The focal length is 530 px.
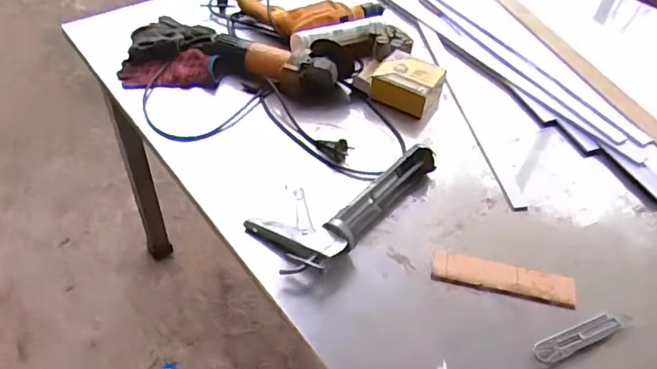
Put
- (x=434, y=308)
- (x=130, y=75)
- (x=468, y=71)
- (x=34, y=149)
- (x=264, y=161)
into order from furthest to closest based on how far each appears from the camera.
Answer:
(x=34, y=149)
(x=468, y=71)
(x=130, y=75)
(x=264, y=161)
(x=434, y=308)

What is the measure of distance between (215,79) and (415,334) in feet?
1.923

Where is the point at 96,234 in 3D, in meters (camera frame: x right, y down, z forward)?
(-0.728, 0.158, 1.677)

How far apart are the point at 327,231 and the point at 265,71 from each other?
381mm

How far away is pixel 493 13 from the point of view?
1.294 m

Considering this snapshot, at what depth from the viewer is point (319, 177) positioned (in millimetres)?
866

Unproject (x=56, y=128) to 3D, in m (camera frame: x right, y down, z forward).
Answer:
(-1.023, -0.212, 2.011)

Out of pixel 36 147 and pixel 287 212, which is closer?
pixel 287 212

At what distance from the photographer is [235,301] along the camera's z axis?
61.30 inches

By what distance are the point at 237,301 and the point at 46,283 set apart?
0.560 meters

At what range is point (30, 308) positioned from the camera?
1.498 meters

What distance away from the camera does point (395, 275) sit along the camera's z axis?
74.8 cm

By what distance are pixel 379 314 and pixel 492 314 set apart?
15.0cm

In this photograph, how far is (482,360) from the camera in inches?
26.71

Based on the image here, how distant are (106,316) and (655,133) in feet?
4.601

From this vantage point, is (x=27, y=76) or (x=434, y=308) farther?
(x=27, y=76)

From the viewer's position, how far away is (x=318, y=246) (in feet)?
2.393

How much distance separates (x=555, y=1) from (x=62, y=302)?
197.5cm

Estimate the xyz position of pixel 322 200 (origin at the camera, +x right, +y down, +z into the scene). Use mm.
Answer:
(-10, 25, 798)

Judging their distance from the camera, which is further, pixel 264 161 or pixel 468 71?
pixel 468 71

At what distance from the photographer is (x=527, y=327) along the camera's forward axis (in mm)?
699

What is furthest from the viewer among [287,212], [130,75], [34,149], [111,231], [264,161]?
[34,149]

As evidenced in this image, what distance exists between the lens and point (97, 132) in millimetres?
1991
